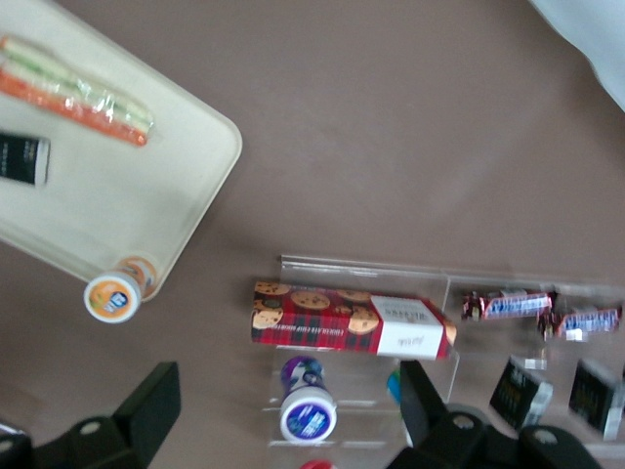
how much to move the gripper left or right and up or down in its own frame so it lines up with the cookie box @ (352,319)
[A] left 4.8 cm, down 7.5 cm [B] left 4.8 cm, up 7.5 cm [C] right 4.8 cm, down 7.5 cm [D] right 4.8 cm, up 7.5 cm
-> C
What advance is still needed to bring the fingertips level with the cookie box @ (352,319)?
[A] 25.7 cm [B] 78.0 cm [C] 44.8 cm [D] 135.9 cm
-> A
